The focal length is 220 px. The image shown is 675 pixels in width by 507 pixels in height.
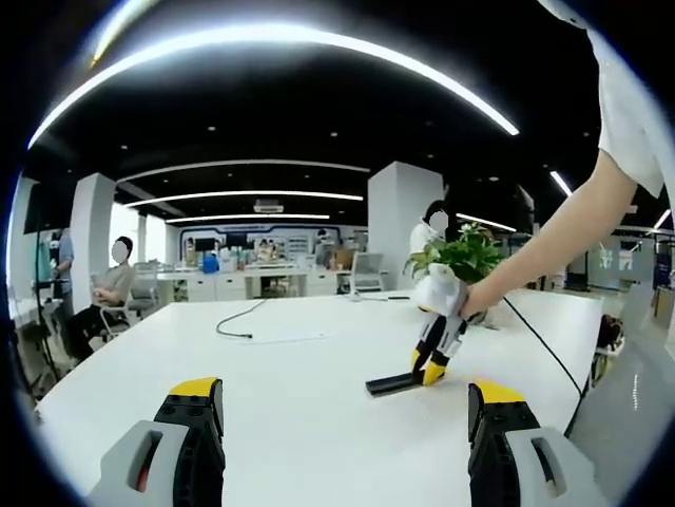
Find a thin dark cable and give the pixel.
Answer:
(218, 325)

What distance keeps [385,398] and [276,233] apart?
4.941 m

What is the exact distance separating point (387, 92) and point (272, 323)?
7.422 feet

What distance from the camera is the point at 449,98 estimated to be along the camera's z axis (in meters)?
1.590

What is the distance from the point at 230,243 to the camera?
460.7cm

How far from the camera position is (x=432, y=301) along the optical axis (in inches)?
12.67

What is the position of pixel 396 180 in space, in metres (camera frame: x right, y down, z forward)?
(0.701, -1.398, 3.101)

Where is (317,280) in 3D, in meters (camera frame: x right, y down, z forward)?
(-0.397, 0.091, 2.806)

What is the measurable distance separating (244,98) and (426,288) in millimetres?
2470

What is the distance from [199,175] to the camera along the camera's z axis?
3204 mm

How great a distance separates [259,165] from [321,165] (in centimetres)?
107.0

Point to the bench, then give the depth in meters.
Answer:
[264, 401], 0.296 meters

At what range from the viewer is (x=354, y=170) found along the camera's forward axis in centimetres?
381.4

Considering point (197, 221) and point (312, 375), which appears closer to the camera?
point (312, 375)

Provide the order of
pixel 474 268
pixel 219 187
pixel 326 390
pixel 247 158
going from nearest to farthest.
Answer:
1. pixel 326 390
2. pixel 474 268
3. pixel 247 158
4. pixel 219 187

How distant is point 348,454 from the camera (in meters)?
0.200

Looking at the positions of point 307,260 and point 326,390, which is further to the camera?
point 307,260

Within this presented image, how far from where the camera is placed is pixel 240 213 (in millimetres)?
4652

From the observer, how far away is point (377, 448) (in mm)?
210

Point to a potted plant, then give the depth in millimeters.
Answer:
(464, 254), 704 millimeters
